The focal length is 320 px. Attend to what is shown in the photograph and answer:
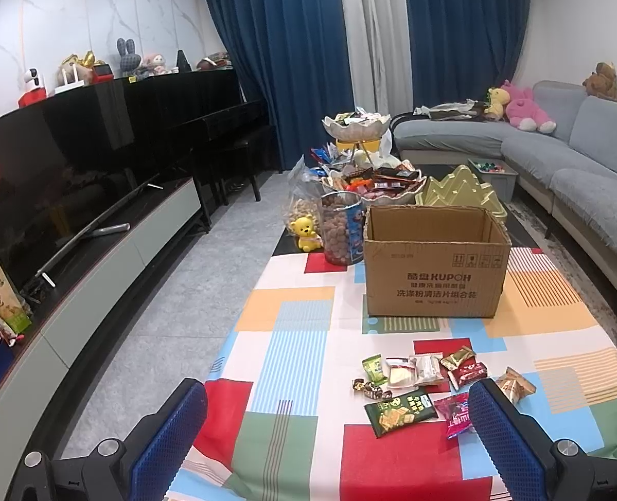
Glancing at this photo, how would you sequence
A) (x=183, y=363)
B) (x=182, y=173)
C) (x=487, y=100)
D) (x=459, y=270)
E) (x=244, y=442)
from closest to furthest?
1. (x=244, y=442)
2. (x=459, y=270)
3. (x=183, y=363)
4. (x=182, y=173)
5. (x=487, y=100)

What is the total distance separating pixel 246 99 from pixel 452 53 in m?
1.93

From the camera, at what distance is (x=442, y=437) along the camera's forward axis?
0.32 meters

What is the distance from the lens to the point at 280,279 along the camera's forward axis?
2.257 ft

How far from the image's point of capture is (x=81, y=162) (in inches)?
49.25

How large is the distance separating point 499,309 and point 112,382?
1318mm

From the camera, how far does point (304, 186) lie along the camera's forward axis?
2.824ft

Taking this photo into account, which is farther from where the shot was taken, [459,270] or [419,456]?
[459,270]

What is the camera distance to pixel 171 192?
5.390 ft

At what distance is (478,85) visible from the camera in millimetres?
2290

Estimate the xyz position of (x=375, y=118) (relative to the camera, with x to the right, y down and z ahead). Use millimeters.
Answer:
(177, -373, 814)

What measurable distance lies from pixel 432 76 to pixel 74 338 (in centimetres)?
305.3

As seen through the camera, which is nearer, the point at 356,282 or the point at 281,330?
the point at 281,330

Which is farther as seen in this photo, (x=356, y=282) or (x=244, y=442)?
(x=356, y=282)

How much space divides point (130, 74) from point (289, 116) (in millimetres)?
1496

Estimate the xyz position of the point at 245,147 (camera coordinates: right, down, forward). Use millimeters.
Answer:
(-455, -739, 2146)

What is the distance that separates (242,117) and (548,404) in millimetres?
2435

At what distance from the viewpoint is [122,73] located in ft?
5.02

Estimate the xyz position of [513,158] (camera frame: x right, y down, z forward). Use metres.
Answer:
(1.231, -0.613, 1.592)

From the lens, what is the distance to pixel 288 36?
7.616 feet

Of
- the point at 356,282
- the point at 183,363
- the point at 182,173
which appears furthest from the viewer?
the point at 182,173

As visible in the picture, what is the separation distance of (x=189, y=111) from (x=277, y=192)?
939mm

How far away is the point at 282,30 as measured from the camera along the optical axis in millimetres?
2322
